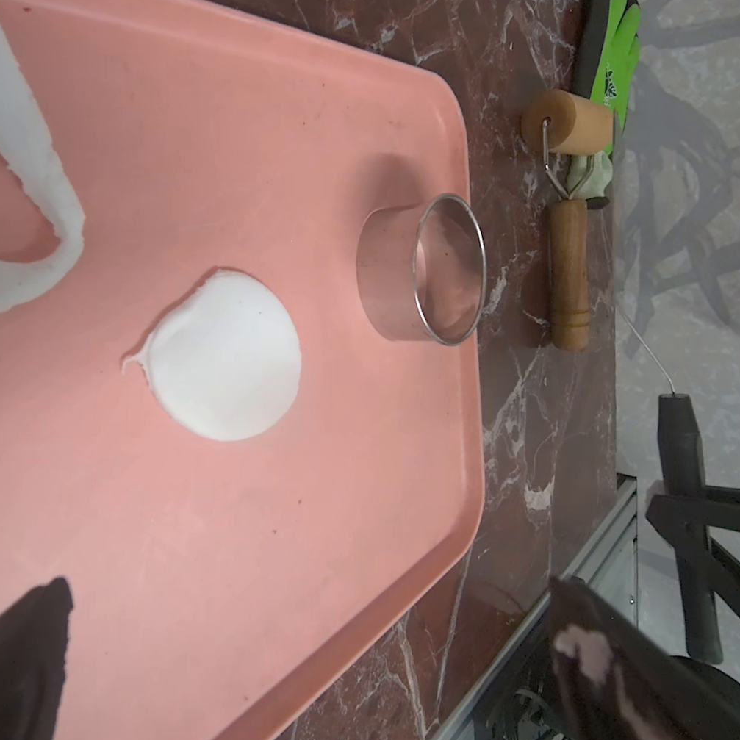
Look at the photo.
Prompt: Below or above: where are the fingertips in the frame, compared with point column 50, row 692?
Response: above

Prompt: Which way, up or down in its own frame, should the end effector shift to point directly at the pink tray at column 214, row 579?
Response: down

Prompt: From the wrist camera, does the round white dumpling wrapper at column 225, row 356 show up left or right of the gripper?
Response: left

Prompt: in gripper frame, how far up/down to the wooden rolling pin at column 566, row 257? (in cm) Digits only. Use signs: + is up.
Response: -4.4

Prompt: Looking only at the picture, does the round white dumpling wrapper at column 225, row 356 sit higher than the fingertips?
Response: yes

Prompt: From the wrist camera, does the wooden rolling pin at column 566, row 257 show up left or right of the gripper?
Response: right

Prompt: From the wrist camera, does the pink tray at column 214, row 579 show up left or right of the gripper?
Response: left

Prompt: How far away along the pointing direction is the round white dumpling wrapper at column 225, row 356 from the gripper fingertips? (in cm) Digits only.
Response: 10.3

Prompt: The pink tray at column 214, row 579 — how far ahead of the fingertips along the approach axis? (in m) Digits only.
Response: 0.070

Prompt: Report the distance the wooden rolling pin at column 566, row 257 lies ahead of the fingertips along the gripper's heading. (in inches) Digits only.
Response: 12.7

